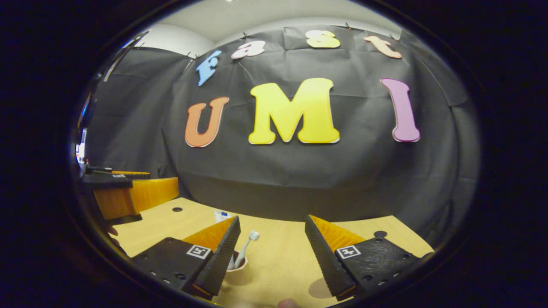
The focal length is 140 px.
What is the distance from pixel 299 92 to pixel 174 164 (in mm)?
806

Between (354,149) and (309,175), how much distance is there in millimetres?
192

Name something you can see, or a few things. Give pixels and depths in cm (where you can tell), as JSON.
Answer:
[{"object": "cup", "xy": [238, 270]}, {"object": "wooden worktop", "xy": [278, 256], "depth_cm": 26.7}, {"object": "toothbrush", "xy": [254, 235]}]

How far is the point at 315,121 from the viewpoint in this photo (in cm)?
47.6

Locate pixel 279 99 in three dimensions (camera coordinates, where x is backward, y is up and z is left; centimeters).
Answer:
(-52.6, 27.8, -2.1)

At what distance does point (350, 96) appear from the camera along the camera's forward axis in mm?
428

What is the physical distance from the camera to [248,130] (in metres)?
0.548

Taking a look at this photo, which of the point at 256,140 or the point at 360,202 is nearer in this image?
the point at 360,202

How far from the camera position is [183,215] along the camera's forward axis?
415mm

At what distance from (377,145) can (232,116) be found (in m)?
0.608

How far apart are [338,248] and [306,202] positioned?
0.395 metres

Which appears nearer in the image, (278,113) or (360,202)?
(360,202)

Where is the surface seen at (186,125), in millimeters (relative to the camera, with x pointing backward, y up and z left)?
(-667, 221, 527)

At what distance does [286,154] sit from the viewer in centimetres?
48.8

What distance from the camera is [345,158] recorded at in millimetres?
423

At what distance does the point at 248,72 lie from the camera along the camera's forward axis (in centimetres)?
57.9

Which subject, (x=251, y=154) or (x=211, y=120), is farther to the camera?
(x=211, y=120)

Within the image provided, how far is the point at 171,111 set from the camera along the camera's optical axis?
73.6 centimetres
